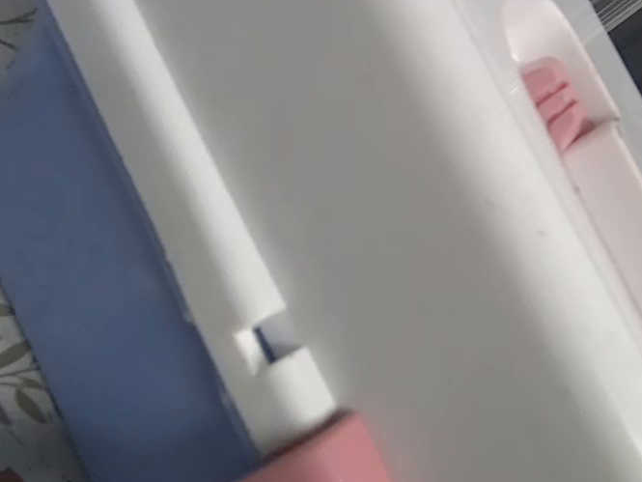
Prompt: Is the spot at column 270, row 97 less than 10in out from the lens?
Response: Yes

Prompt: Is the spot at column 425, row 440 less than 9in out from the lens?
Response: Yes

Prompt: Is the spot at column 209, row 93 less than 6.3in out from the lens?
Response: Yes

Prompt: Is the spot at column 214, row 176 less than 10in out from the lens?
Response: Yes

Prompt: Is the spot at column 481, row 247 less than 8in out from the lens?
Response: Yes

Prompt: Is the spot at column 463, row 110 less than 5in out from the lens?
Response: Yes

